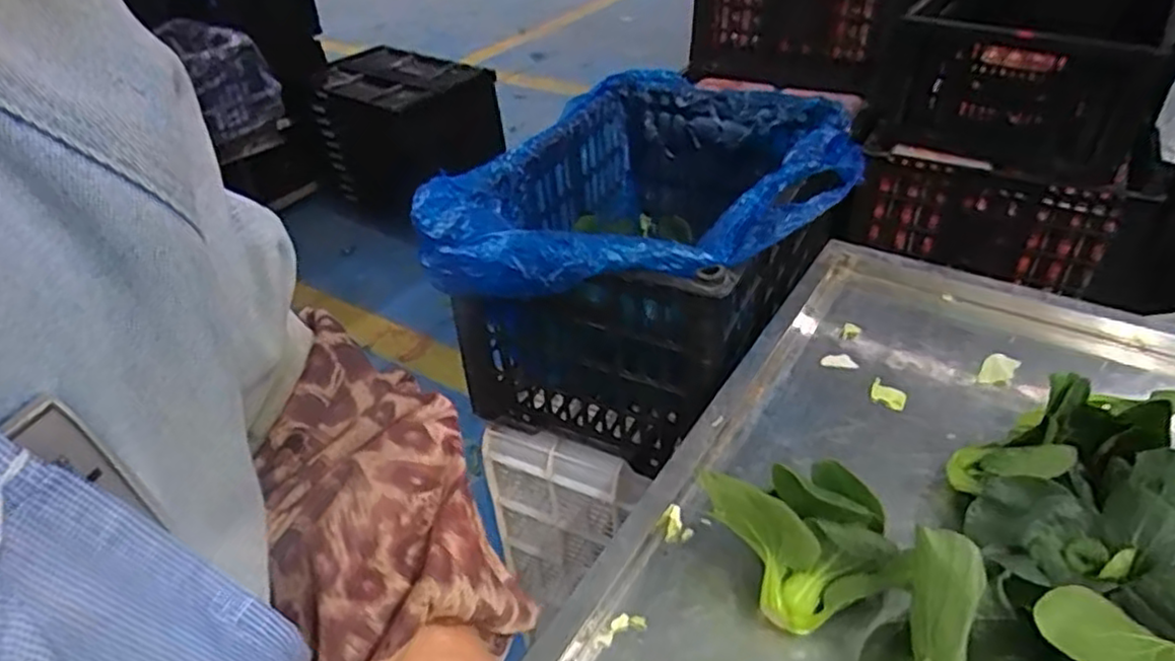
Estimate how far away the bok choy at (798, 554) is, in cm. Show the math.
Endpoints: (714, 471), (800, 635)
True size: about 11.2 cm
Size in the image = sqrt((800 - 714)^2 + (635 - 471)^2) = 185 px
Focal length: about 710 px
Distance from the camera = focal length * true size / size in the image = 710 * 11.2 / 185 = 43.0 cm
